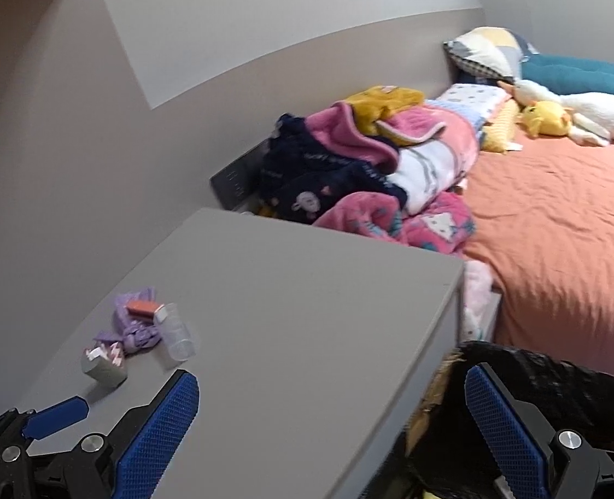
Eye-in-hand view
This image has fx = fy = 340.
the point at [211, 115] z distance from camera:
0.599 meters.
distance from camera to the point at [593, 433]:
0.232 meters.
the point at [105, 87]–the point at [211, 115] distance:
0.223 meters.
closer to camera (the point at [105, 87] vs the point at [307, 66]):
The point at [105, 87].
